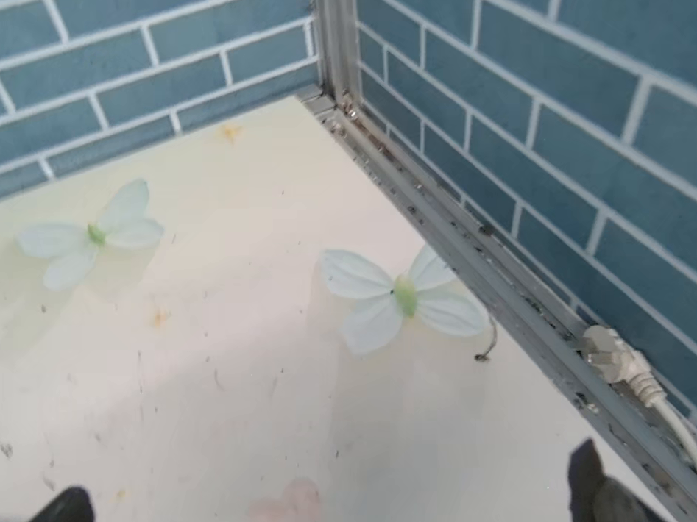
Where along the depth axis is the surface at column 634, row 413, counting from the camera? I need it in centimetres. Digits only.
29.3

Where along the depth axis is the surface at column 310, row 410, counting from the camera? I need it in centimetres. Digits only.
27.9

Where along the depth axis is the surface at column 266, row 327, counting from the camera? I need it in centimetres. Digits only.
31.5

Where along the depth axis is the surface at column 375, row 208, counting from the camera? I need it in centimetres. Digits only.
37.8

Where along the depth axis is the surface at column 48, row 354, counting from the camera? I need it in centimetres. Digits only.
31.0

